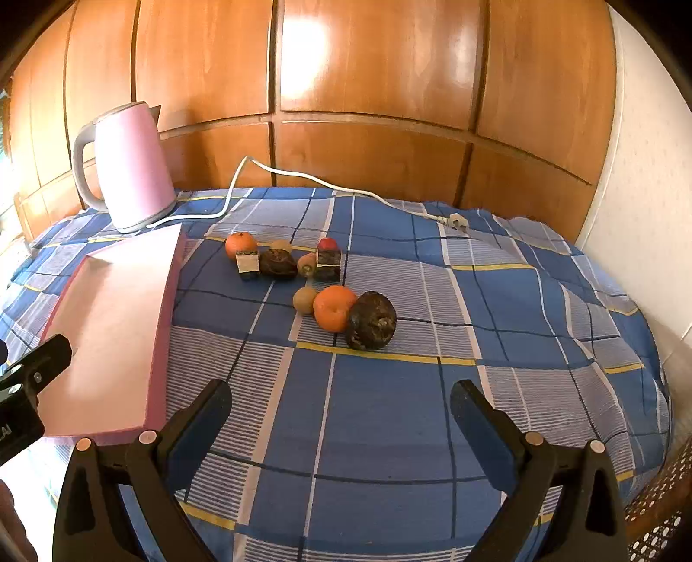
Operator: I'd like to know the width of the dark wrinkled fruit at (371, 324). Measure in mm.
Robot: 41 mm
Operator: distance from camera to the orange at (332, 303) in mm?
Robot: 223 mm
